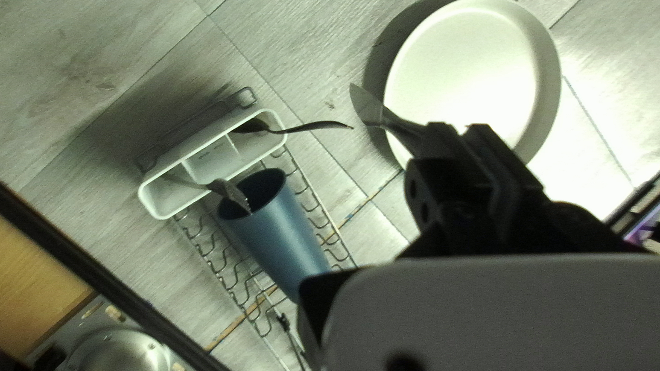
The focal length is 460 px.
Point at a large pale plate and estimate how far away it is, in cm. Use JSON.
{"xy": [474, 74], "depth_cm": 59.2}
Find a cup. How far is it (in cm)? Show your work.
Location: (272, 231)
Edge pixels: (253, 256), (303, 210)
Apparent span = √((303 - 253)² + (256 - 210)²) = 68 px
Actual span ≈ 7.6 cm
Distance = focal length · actual span / apparent span = 460 · 7.6 / 68 = 51.4 cm
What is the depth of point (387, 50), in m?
0.57
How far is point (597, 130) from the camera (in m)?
0.64
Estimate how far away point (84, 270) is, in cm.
57.0
